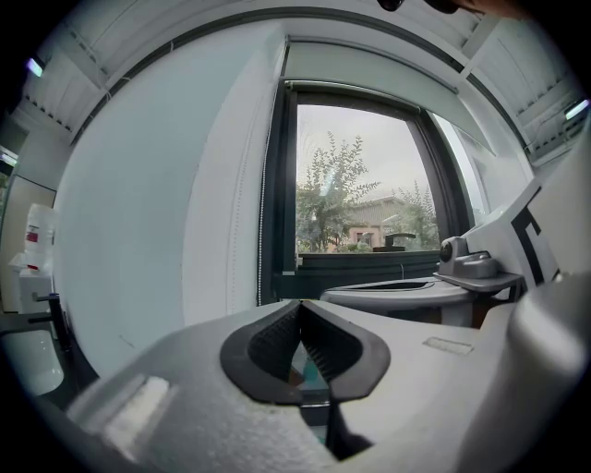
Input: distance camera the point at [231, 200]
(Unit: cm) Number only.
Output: 18.5
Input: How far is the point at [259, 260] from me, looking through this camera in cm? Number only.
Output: 31.5
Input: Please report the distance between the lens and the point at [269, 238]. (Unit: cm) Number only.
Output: 32.9
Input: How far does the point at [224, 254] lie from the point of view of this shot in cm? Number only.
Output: 17.1
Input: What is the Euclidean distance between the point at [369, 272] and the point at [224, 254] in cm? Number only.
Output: 36.1
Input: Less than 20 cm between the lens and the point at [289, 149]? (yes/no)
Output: no
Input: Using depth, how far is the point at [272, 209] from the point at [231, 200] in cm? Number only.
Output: 15.9
